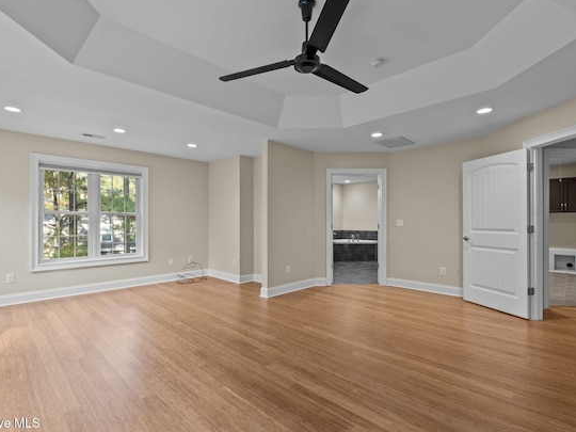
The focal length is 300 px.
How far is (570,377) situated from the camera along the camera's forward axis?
2296mm

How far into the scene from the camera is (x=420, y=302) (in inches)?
174

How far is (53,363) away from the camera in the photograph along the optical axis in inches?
97.3

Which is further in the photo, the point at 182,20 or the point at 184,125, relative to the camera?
the point at 184,125

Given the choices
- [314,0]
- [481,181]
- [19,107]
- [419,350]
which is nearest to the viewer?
[314,0]

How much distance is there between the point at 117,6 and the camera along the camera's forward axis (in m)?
2.21

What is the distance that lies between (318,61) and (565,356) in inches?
125

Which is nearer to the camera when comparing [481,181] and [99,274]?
[481,181]

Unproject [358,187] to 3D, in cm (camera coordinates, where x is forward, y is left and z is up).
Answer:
(985, -228, 93)

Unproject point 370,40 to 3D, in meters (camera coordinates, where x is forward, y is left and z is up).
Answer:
(2.67, -0.72, 1.53)

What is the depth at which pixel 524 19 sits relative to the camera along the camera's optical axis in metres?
2.33

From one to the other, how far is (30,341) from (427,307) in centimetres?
452

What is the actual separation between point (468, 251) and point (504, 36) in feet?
9.32

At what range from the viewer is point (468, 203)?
14.4 ft

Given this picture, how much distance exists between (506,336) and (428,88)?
266 centimetres

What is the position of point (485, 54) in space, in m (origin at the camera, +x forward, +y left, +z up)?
(2.76, -1.77, 1.45)

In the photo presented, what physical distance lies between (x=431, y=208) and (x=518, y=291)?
70.2 inches

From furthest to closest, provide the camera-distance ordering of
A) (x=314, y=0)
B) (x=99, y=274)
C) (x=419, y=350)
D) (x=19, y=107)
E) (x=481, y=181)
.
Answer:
(x=99, y=274) → (x=481, y=181) → (x=19, y=107) → (x=419, y=350) → (x=314, y=0)

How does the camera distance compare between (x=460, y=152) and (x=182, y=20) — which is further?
(x=460, y=152)

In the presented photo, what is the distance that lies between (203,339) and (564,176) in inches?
333

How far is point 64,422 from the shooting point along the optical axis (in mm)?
1753

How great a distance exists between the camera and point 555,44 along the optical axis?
2.30 metres

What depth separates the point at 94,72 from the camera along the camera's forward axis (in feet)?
8.40
